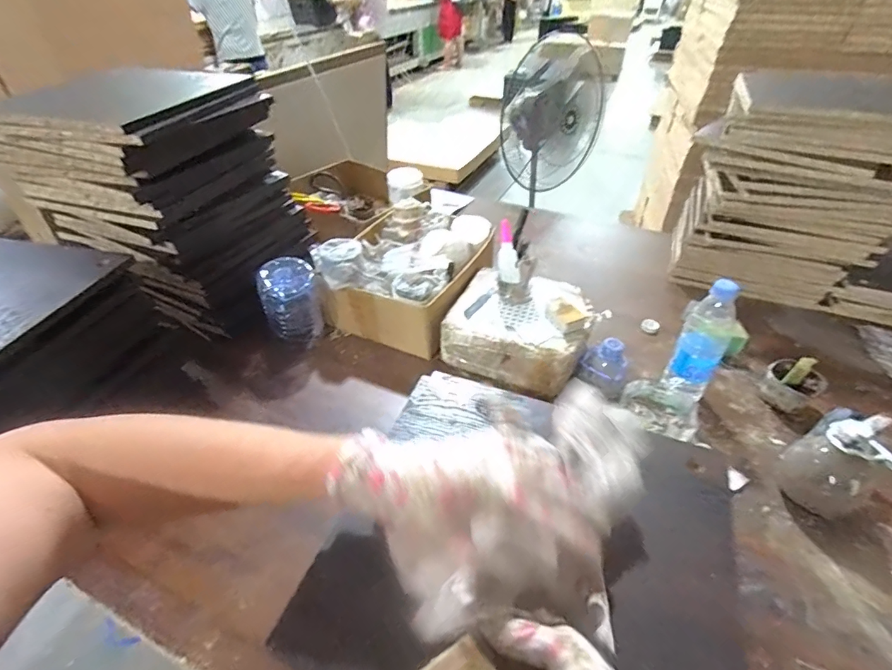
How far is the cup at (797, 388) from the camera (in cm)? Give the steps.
Edge pixels: (759, 385), (827, 385)
Real size ≈ 10.9 cm
Size in pixels = 827 - 759 = 68 px
Focal length ≈ 450 px
Depth = focal length * real size / size in pixels = 450 * 10.9 / 68 = 72.1 cm
